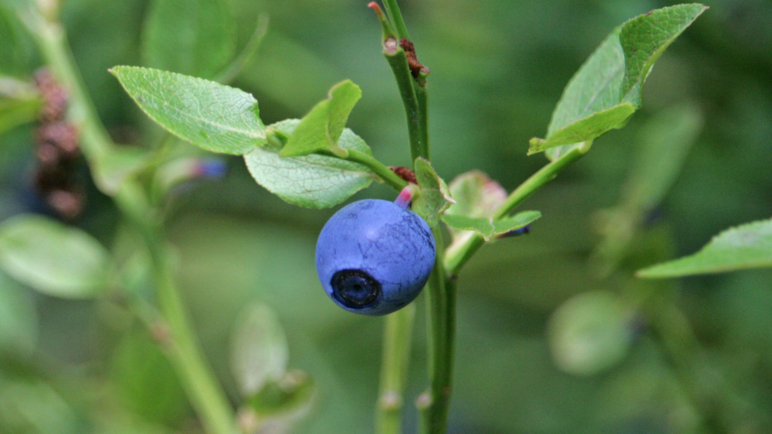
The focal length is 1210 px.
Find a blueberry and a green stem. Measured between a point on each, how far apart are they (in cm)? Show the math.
Blueberry: pixel (374, 256), depth ≈ 7.9 cm
Green stem: pixel (511, 203), depth ≈ 8.2 cm
Gap across the image ≈ 1.0 cm
Depth gap = 8.2 - 7.9 = 0.3 cm
Total distance = √(gap across the image² + depth gap²) = √(1.0² + 0.3²) = 1.0 cm
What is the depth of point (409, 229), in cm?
7.9
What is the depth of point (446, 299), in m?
0.083
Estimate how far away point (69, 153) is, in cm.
12.1
